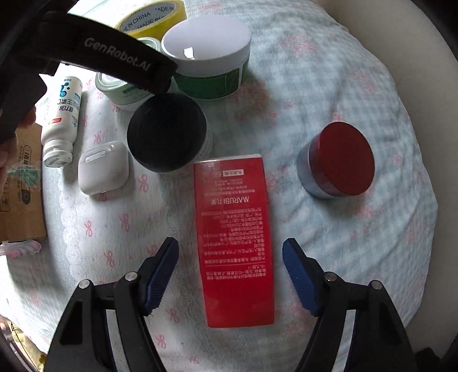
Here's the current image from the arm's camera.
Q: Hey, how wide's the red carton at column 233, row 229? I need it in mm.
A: 40
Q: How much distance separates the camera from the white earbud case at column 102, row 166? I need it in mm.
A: 120
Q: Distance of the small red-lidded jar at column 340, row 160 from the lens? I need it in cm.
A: 9.7
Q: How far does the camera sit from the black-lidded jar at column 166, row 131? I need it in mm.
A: 94
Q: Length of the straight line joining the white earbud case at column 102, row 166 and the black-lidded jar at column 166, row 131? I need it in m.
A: 0.077
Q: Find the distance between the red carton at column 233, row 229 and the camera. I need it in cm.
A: 9.3
